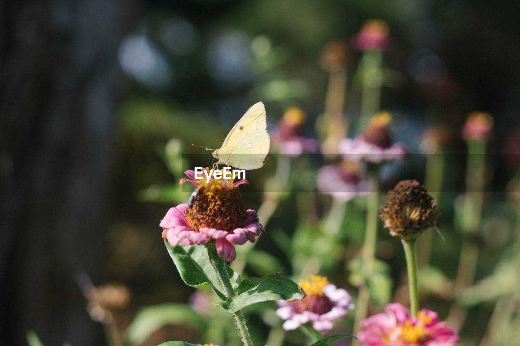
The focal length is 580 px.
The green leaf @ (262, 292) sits 21.3 centimeters from the camera.
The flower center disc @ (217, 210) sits 22.5 centimeters from the camera.
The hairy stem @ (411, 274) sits 25.4 centimeters from the camera.
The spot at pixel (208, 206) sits 22.8 centimeters from the camera.
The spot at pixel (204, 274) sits 23.6 centimeters from the camera.
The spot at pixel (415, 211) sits 25.0 centimeters from the camera.
